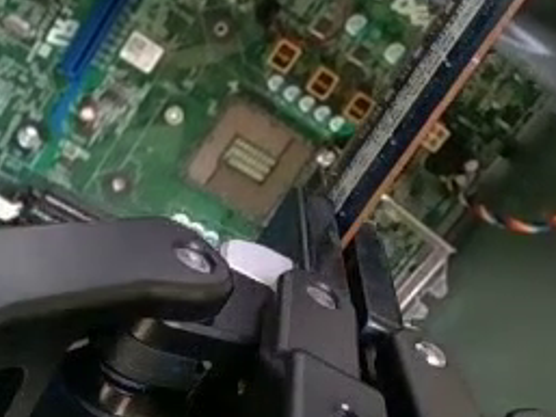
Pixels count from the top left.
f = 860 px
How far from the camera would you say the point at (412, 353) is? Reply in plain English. Depth: 12.0 centimeters.
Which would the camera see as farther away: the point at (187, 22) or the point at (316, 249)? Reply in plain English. The point at (187, 22), I'd say.
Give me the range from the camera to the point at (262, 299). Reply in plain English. The depth is 12.4 centimeters.
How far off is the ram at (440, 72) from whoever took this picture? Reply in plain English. Maybe 14.1 centimeters.
